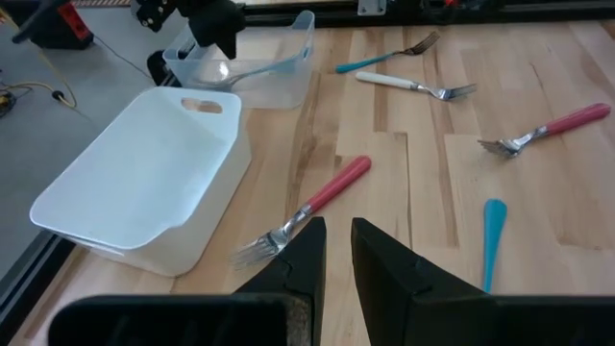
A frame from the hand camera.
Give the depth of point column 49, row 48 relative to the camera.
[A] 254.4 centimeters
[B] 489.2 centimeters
A

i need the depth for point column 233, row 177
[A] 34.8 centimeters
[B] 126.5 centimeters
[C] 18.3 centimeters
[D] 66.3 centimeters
A

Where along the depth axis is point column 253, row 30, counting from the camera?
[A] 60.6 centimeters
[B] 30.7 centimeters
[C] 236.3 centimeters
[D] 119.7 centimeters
A

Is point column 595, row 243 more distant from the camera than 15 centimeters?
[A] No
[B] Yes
B

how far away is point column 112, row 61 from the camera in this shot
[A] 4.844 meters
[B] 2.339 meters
B

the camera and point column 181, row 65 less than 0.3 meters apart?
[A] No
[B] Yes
A

